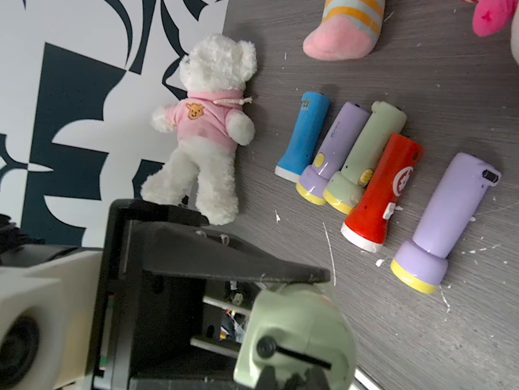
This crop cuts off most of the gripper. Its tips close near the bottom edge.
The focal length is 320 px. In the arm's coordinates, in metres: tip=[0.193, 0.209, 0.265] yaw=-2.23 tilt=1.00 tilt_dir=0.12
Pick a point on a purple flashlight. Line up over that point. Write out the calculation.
Purple flashlight: at (420, 262)
Where the gripper would land: (301, 381)
Error right in the picture ≈ -0.074 m (measured in the arm's xy plane; from this camera angle, the point appears right of the landing spot)
Error up in the picture ≈ 0.032 m
Picture right, in the arm's axes = (cos(yaw), sin(yaw)) = (cos(-2.23), sin(-2.23)) = (-0.612, -0.790)
Picture up, in the arm's axes = (-sin(yaw), cos(yaw)) = (0.790, -0.612)
Move = error right × picture right + error up × picture up = -0.074 × (-0.612, -0.790) + 0.032 × (0.790, -0.612) = (0.071, 0.039) m
New position = tip + move = (0.193, 0.209) + (0.071, 0.039) = (0.264, 0.248) m
Length of the move = √(0.071² + 0.039²) = 0.081 m
Lined up to begin with (within 0.02 m)? 0.081 ≥ 0.02, so no
